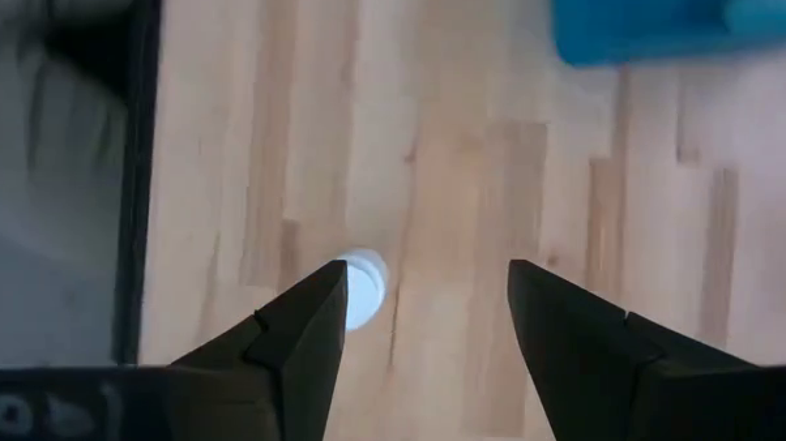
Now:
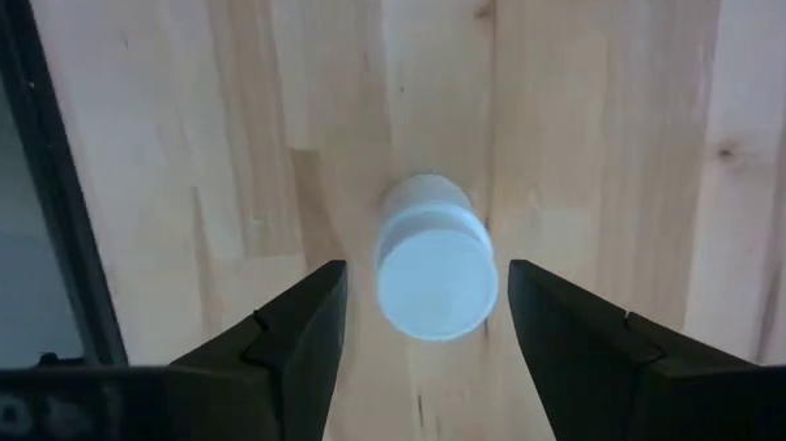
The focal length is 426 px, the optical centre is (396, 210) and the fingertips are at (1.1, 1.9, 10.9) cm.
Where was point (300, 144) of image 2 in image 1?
[290, 217]
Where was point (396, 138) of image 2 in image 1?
[348, 224]
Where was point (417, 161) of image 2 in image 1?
[359, 239]
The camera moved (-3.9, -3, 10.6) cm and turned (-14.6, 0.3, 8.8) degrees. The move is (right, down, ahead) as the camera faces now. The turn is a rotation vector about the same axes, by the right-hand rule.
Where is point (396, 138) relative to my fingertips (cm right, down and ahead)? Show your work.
Same point in image 1: (348, 224)
Lens distortion: small
Without the rotation = (348, 224) rotated by (14.6, -0.3, -8.8) degrees = (339, 122)
Shift in x = 339 − 396 = -57 px
Pixels from centre = 339 − 396 = -57 px
Depth = (focal length × move right − pixels from centre × move ahead) / shift = (426 × (-3.9) − (-57) × 10.6) / (-57) = (-1661.4 − (-604.2)) / (-57) = -1057.2 / (-57) = 18.5 cm
Right of the camera = (x − centre x) × depth / focal length = (396 − 396) × 18.5 / 426 = 0.0 cm
Down from the camera = (y − centre y) × depth / focal length = (138 − 210) × 18.5 / 426 = -3.1 cm
From the fingertips = (right, down, depth) − fingertips = (0.0, -3.1, 18.5) − (1.1, 1.9, 10.9) = (-1.1, -5.0, 7.6) cm
Between the fingers? no
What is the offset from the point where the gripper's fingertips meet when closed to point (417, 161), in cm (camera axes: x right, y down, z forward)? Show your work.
Same point in image 1: (359, 239)
Lens distortion: small
Without the rotation = (359, 239) rotated by (14.6, -0.3, -8.8) degrees = (353, 136)
Shift in x = 353 − 417 = -64 px
Pixels from centre = 353 − 396 = -43 px
Depth = (focal length × move right − pixels from centre × move ahead) / shift = (426 × (-3.9) − (-43) × 10.6) / (-64) = (-1661.4 − (-455.8)) / (-64) = -1205.6 / (-64) = 18.8 cm
Right of the camera = (x − centre x) × depth / focal length = (417 − 396) × 18.8 / 426 = 0.9 cm
Down from the camera = (y − centre y) × depth / focal length = (161 − 210) × 18.8 / 426 = -2.2 cm
From the fingertips = (right, down, depth) − fingertips = (0.9, -2.2, 18.8) − (1.1, 1.9, 10.9) = (-0.2, -4.1, 7.9) cm
Between the fingers? no
